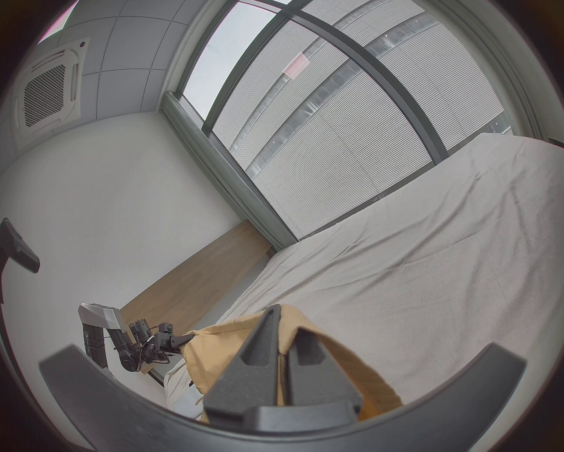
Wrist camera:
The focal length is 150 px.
estimated depth of the point at (x=196, y=311) = 87.9 cm
camera depth of the point at (x=169, y=344) = 26.5 cm
depth reading for the point at (x=207, y=104) = 137.1 cm
camera-nearest of the point at (x=203, y=316) and the point at (x=255, y=283) = The point at (x=203, y=316)
the point at (x=264, y=141) camera depth = 127.3 cm
